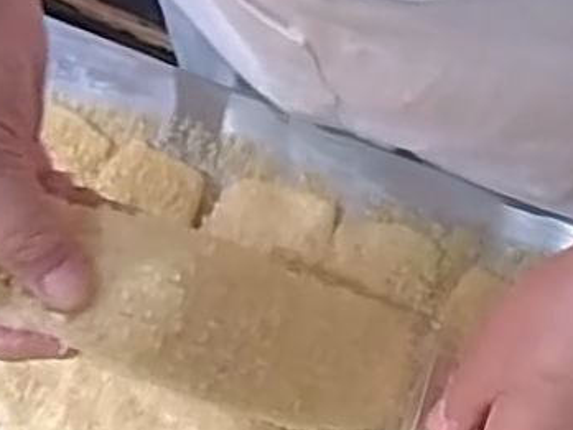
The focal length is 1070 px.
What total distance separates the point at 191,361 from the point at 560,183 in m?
0.186

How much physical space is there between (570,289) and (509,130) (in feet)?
0.222

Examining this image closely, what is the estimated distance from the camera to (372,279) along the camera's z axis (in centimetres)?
50.4

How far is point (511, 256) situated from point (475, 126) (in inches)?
4.53

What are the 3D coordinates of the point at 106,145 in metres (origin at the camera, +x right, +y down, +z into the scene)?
(-0.088, -0.034, 0.536)

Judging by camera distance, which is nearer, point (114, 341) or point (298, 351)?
point (114, 341)

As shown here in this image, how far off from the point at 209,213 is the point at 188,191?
0.048 feet

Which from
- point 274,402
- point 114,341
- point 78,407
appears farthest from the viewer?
point 78,407

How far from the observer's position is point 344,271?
50.9cm

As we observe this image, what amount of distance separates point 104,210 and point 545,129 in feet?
0.553

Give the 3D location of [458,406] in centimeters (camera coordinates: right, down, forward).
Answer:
(6.9, 7.7, 42.5)

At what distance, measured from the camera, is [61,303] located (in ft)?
1.207

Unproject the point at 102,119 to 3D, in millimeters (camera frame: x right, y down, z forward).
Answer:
(-91, -48, 544)

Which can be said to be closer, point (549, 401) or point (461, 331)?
point (549, 401)

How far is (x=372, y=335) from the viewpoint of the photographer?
440 millimetres

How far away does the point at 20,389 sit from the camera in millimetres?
482

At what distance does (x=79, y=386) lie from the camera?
18.94 inches

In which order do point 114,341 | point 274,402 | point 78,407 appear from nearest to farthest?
1. point 114,341
2. point 274,402
3. point 78,407

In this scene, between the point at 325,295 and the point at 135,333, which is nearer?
the point at 135,333

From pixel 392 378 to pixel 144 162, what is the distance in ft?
0.554

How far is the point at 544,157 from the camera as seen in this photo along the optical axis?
43.6 centimetres

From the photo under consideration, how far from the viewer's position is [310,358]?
0.418 metres

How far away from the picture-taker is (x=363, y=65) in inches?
15.45
